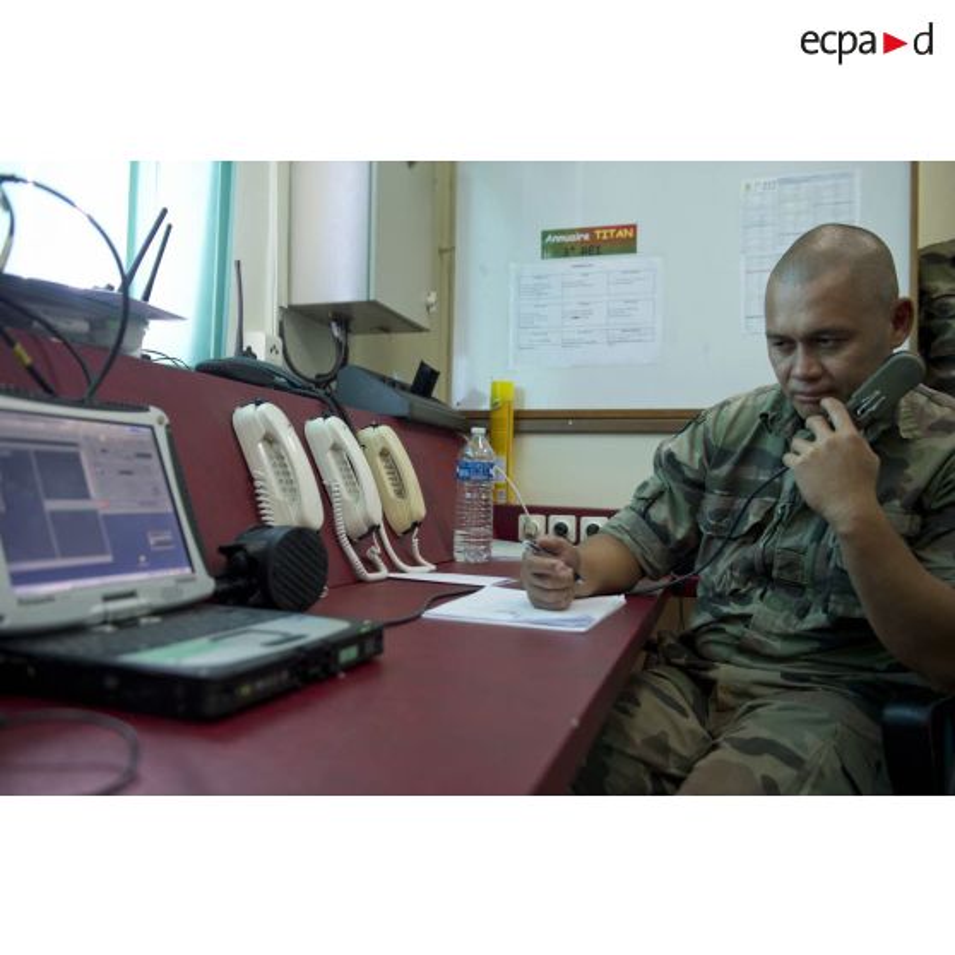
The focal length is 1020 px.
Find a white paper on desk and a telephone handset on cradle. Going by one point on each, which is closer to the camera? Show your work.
White paper on desk: at (524, 610), depth ≈ 128.1 cm
Telephone handset on cradle: at (348, 492), depth ≈ 149.1 cm
Compare the depths: 128.1 < 149.1
Closer to the camera: white paper on desk
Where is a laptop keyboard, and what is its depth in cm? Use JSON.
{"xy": [151, 632], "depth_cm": 95.3}
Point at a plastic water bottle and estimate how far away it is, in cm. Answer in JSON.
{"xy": [474, 500], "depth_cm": 198.7}
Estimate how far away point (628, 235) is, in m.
2.22
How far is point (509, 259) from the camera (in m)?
2.31
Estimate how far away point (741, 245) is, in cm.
214.1
